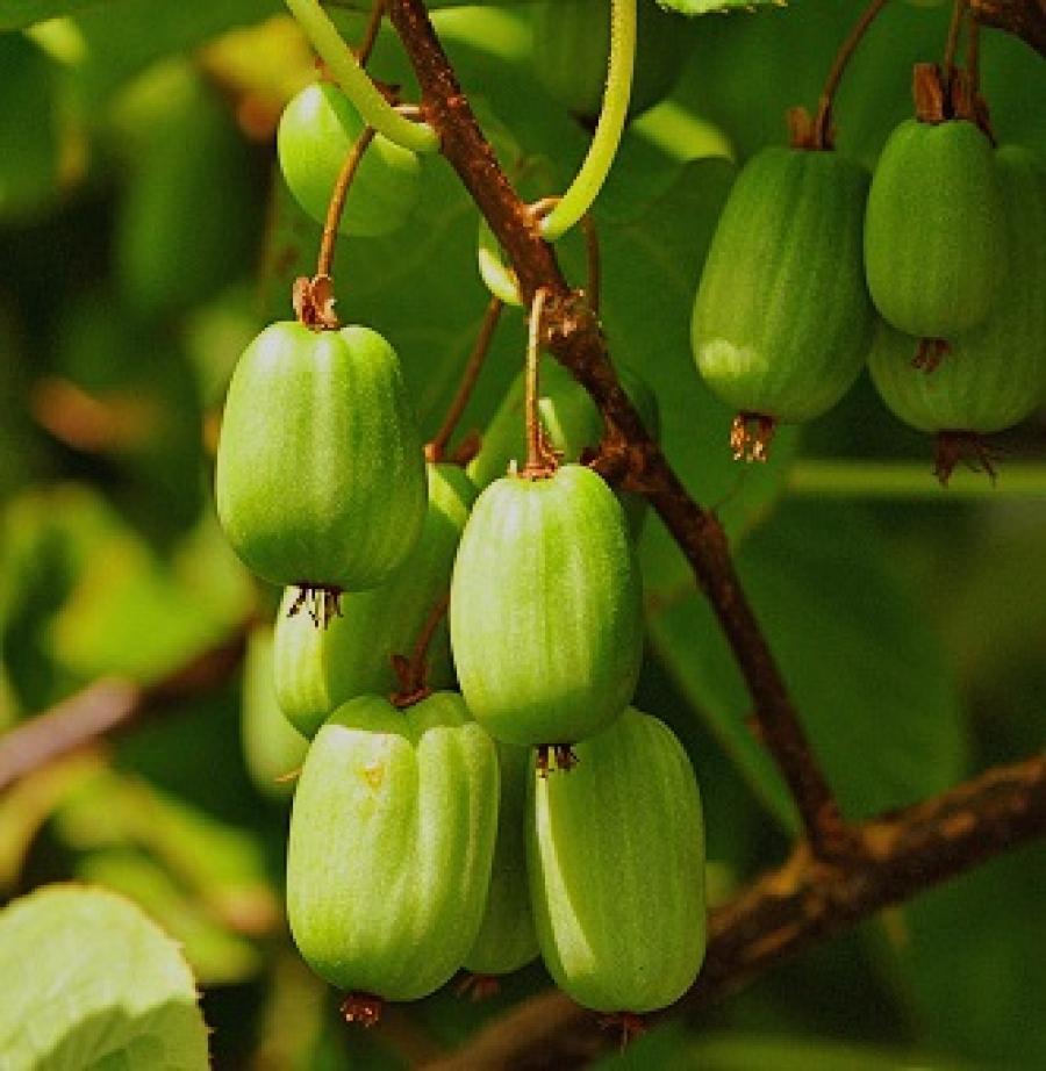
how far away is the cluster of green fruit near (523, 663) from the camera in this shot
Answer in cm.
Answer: 32.4 cm.
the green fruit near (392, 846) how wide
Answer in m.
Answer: 0.019 m.
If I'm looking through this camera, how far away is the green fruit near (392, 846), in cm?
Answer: 33.2 cm.
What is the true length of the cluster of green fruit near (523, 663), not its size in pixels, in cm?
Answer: 8.8 cm.
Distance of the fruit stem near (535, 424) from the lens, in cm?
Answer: 33.3 cm.
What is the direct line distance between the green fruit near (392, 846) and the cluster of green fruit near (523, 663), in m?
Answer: 0.022 m.
